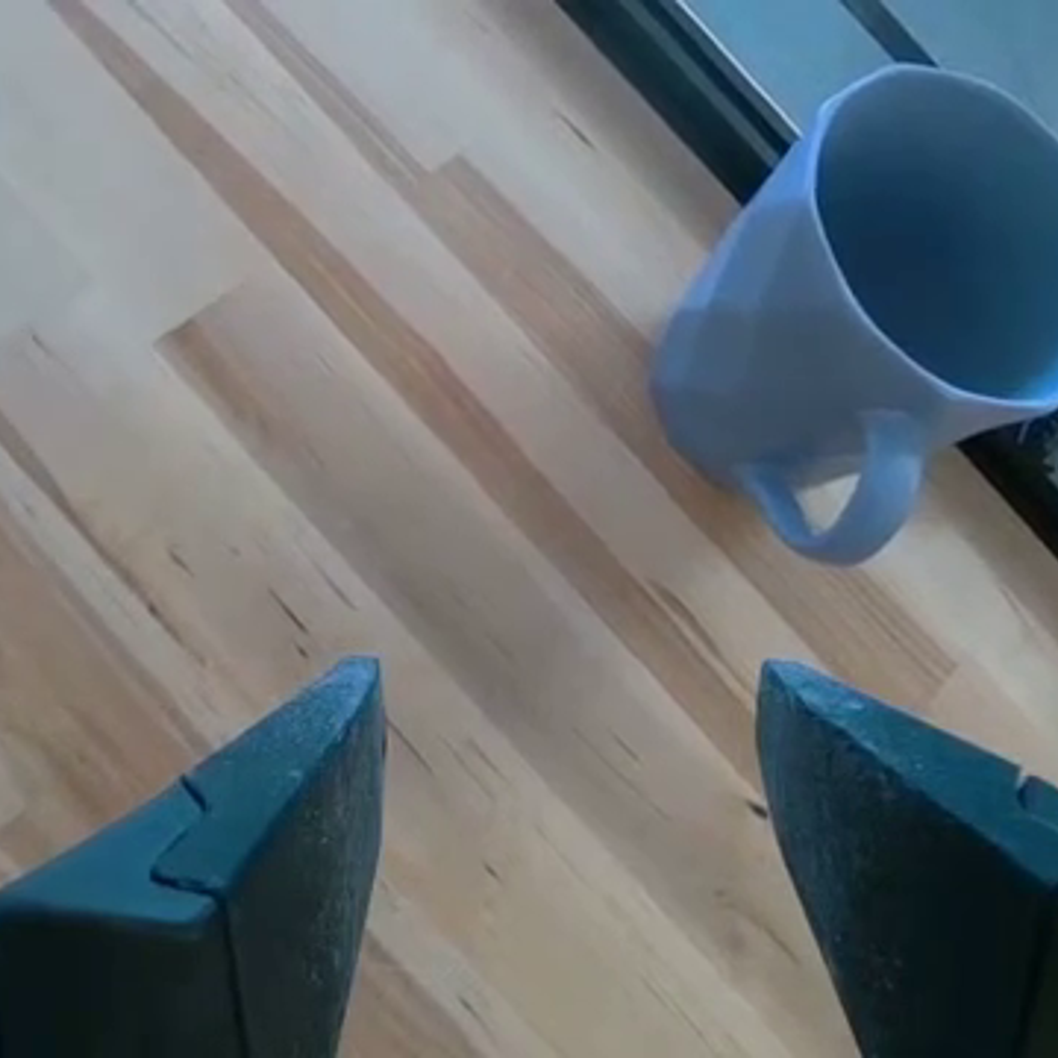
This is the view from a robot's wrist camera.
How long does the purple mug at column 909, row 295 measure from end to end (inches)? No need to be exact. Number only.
5
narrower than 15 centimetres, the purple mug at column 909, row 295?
Yes.
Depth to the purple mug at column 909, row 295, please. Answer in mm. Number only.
270
